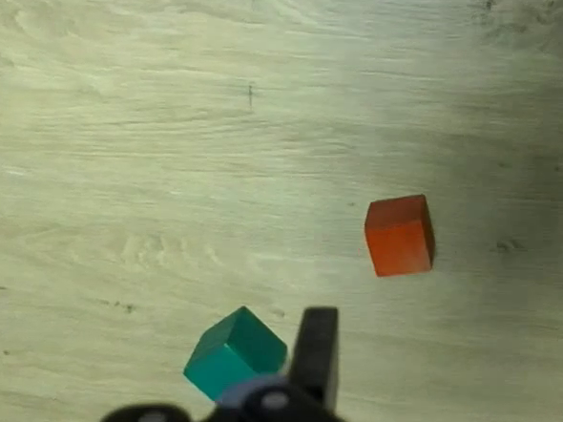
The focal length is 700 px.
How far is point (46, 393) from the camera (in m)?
0.63
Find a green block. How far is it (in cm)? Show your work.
Location: (235, 350)
Edge pixels: (202, 392), (267, 327)
Size in the image = sqrt((267 - 202)^2 + (392 - 327)^2) = 92 px
Actual size: about 7.1 cm
Distance = focal length * actual size / size in the image = 700 * 7.1 / 92 = 54.0 cm
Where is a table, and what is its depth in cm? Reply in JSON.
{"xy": [98, 118], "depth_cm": 48.2}
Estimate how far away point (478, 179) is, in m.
0.48
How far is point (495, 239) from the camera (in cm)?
50.1
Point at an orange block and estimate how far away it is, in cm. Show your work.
Location: (400, 239)
Edge pixels: (394, 199), (405, 274)
Size in the image = sqrt((405 - 394)^2 + (274 - 199)^2) = 76 px
Actual size: about 5.3 cm
Distance = focal length * actual size / size in the image = 700 * 5.3 / 76 = 48.8 cm
